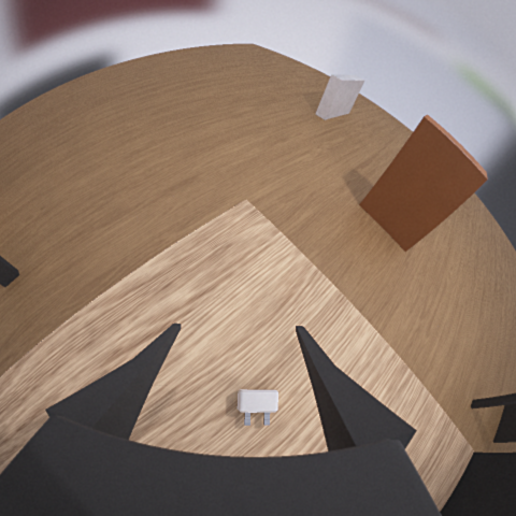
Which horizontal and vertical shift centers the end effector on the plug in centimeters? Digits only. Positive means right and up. (1.7, -11.2)
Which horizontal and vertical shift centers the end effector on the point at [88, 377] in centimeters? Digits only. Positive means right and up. (-18.3, -9.7)
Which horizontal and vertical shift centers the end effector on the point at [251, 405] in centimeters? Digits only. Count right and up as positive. (1.1, -11.4)
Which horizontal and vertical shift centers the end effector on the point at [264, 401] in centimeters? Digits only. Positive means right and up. (2.6, -11.2)
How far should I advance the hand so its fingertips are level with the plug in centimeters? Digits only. 3.5
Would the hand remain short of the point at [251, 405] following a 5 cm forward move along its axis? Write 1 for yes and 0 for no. 0
